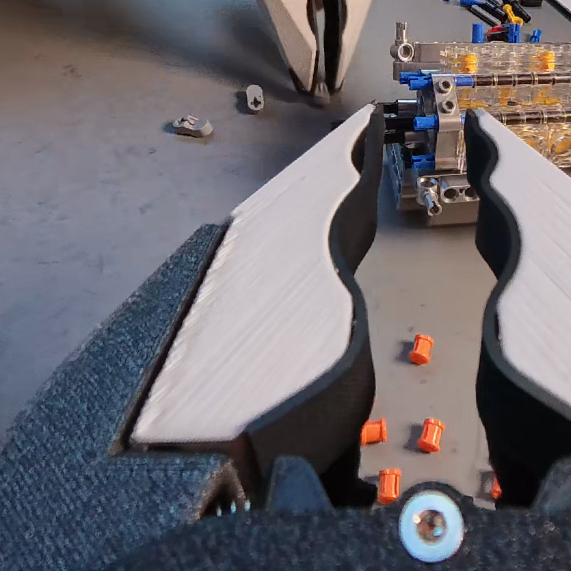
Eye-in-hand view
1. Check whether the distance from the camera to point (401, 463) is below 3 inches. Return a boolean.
False
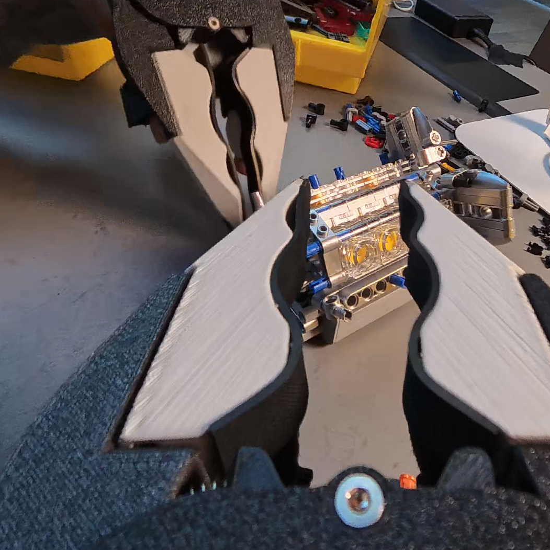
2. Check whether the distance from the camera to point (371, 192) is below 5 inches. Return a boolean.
False
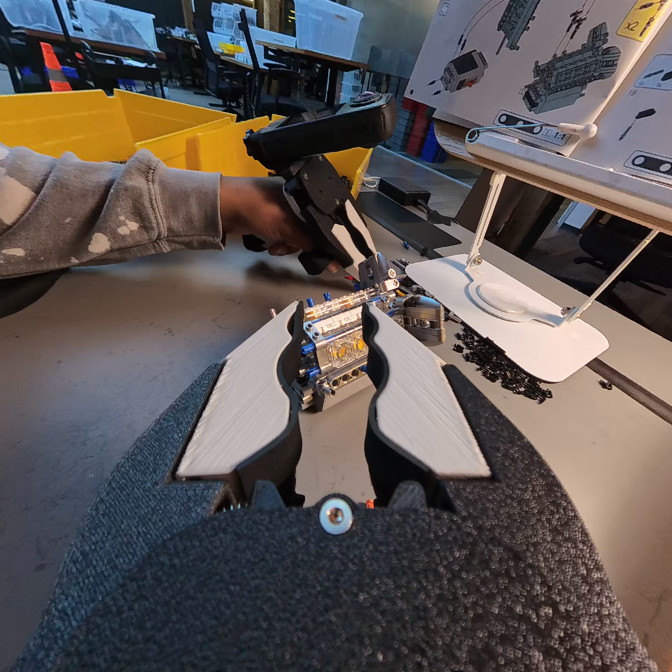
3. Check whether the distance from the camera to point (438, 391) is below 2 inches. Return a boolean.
False
